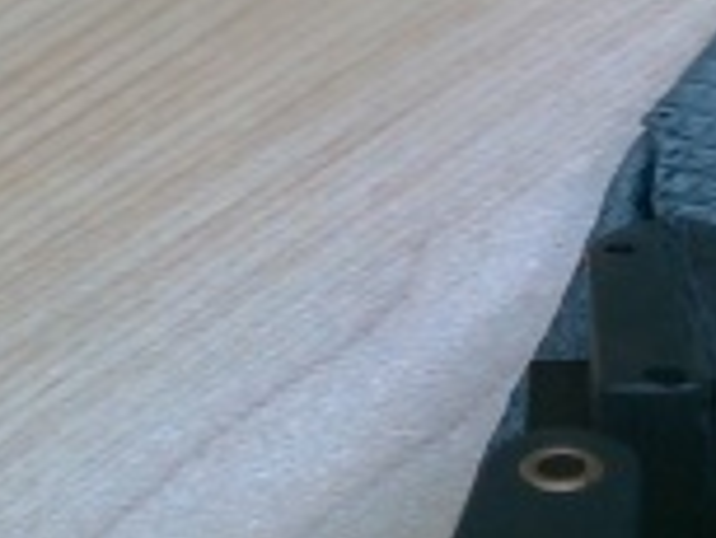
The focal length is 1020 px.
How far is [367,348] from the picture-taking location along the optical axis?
119mm

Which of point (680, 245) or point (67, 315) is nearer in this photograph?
point (680, 245)

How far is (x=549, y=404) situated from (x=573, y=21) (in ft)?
0.220

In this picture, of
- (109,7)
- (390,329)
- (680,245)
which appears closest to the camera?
(680,245)

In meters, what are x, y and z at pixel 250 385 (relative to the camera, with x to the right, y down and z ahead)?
(-0.011, 0.013, 0.120)

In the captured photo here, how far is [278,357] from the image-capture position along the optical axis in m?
0.121

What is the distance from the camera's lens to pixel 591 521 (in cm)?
6.5

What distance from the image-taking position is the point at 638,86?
4.91 inches

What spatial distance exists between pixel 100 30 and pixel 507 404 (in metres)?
0.077

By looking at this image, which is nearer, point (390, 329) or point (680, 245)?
point (680, 245)

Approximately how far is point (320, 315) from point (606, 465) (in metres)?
0.057

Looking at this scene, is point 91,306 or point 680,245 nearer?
point 680,245

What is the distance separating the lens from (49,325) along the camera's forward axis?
0.423ft

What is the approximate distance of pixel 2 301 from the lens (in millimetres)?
132

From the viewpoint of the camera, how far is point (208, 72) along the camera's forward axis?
0.457 feet

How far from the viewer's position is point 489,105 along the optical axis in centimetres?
12.8

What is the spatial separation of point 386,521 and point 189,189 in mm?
49

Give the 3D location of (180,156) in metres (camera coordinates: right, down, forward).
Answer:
(-0.021, -0.014, 0.135)

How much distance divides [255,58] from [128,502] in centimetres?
5.8

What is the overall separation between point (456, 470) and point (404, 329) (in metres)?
0.018

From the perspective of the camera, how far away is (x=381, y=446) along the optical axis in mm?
114

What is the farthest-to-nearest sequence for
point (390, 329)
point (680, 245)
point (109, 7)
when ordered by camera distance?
point (109, 7) → point (390, 329) → point (680, 245)

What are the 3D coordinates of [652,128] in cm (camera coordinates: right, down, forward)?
(3.1, -1.5, 10.5)
